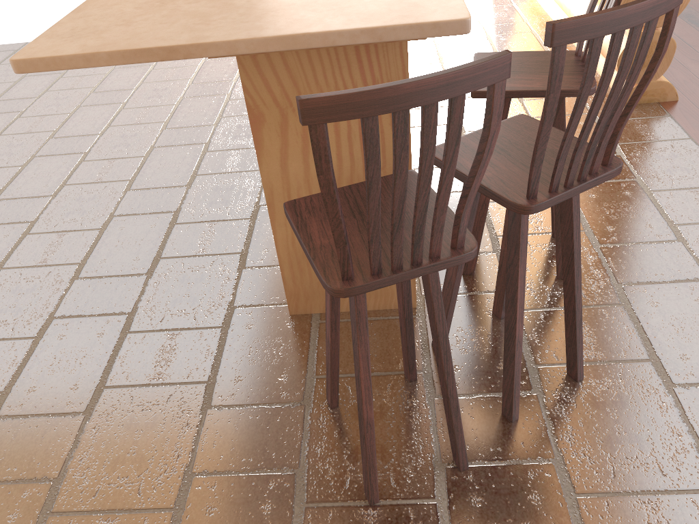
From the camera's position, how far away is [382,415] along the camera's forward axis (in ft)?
6.92

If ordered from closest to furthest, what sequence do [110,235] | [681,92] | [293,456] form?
1. [293,456]
2. [110,235]
3. [681,92]

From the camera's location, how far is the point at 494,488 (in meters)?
1.85

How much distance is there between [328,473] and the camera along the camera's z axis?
6.38ft

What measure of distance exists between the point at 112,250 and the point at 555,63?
97.2 inches

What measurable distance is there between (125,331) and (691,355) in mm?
2222

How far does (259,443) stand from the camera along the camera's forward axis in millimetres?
2065

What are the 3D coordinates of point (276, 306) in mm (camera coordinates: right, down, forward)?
(-314, 193, 2615)

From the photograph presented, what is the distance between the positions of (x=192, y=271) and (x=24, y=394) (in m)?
0.87

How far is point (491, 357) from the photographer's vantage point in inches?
89.4

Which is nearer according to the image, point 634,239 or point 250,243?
point 634,239

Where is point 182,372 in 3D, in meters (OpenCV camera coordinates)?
(-0.65, 0.43, 2.36)

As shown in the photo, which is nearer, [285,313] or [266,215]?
[285,313]

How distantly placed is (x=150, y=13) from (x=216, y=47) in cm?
41

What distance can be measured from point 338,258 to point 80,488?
1328mm

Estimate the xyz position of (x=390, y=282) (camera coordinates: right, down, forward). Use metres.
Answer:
(0.09, 0.05, 1.37)

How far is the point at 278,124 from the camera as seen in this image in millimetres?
2032

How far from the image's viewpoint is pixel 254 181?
350 cm

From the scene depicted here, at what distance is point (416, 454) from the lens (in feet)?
6.47

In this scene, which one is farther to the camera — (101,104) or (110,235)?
(101,104)

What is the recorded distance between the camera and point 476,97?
2.14 meters

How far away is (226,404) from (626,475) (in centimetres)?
135

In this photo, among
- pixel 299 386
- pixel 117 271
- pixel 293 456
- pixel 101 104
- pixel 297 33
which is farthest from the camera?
pixel 101 104
